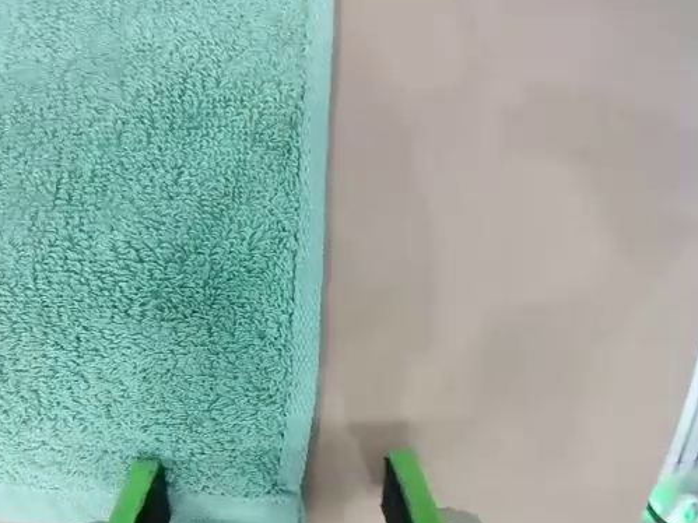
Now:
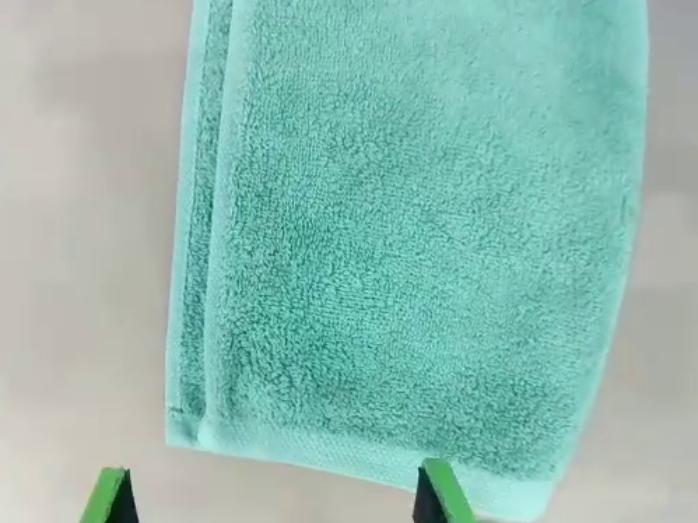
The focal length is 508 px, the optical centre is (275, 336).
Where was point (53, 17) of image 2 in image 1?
out of view
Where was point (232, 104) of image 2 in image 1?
out of view
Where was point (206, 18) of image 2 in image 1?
out of view
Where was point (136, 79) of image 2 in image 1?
out of view
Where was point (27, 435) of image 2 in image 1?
out of view
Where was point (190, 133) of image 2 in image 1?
out of view
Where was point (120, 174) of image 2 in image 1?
out of view
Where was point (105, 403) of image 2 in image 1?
out of view
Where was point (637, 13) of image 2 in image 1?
out of view
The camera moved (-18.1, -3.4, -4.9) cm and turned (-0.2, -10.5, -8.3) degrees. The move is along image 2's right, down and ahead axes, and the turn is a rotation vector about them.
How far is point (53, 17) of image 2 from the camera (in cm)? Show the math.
Same point in image 1: out of view, so can't triangulate
Depth by eye: about 18.0 cm
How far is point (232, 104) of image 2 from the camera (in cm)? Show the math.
Same point in image 1: out of view, so can't triangulate
Depth by eye: about 18.2 cm
